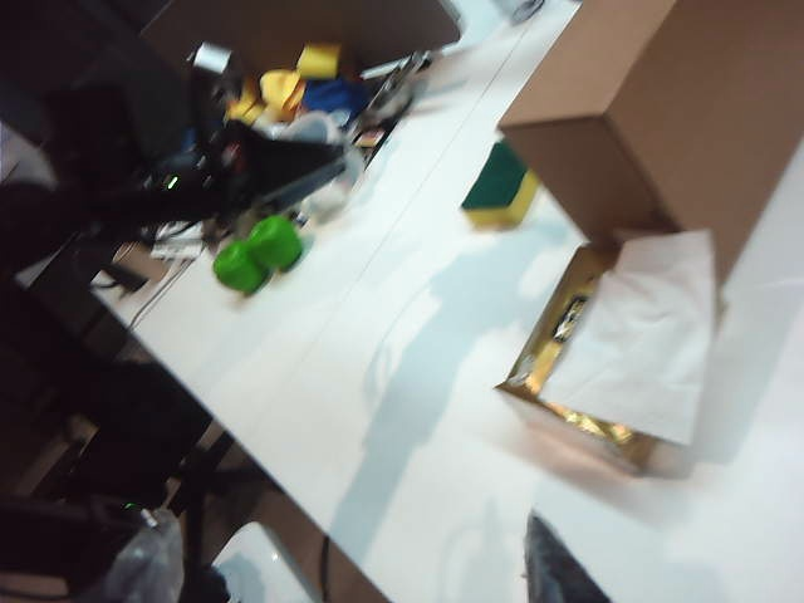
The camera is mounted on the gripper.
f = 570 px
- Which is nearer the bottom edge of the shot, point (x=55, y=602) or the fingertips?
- point (x=55, y=602)
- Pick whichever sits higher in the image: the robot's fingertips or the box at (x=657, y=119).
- the box at (x=657, y=119)
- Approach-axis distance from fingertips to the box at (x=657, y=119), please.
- ~27.4 centimetres
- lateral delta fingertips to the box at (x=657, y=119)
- 14.5 centimetres to the right
